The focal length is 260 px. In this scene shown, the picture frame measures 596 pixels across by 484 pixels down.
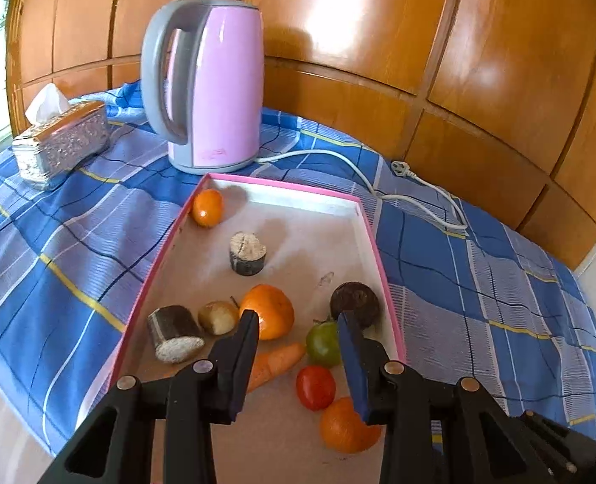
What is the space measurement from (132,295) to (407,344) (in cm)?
24.2

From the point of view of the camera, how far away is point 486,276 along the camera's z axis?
1.034 ft

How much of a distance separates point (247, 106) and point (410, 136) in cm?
32.9

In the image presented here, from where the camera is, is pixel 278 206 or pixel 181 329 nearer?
pixel 181 329

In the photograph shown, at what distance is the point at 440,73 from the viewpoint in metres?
0.35

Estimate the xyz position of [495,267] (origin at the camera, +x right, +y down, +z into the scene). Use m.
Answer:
(0.323, 0.040, 0.336)

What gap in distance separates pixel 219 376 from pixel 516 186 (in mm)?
664

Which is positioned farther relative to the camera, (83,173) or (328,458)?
(83,173)

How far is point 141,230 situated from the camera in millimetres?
238

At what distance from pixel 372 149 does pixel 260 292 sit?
42.3cm

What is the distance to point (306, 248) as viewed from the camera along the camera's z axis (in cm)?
26.7

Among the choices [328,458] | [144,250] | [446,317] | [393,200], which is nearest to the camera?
[328,458]

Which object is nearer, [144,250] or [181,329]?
[181,329]

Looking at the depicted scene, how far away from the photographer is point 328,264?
25.6 cm

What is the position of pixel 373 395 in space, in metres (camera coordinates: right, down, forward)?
(0.023, 0.046, 0.066)

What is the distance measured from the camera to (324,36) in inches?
14.46

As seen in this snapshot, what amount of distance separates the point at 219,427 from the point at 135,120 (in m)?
0.58

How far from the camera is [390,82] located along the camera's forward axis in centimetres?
39.9

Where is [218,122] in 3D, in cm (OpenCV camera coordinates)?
(-10.0, -15.2, 29.4)

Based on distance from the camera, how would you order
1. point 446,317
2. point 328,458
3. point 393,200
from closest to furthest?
1. point 328,458
2. point 446,317
3. point 393,200

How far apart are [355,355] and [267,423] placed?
10.2 centimetres

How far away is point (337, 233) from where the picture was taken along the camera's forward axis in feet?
0.96

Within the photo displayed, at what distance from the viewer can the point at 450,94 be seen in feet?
1.23
